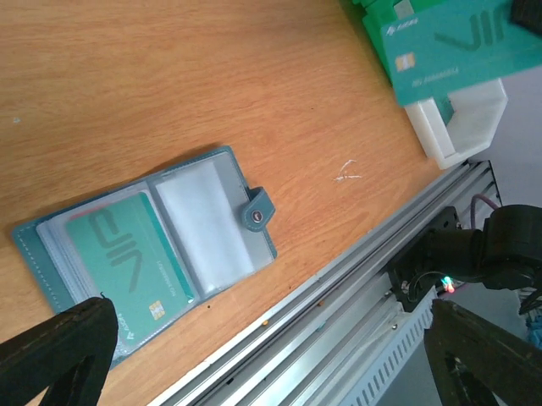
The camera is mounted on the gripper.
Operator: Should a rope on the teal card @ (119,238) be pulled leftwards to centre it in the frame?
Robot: no
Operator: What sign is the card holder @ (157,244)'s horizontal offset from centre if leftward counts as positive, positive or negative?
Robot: positive
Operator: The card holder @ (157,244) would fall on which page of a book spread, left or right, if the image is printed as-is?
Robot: left
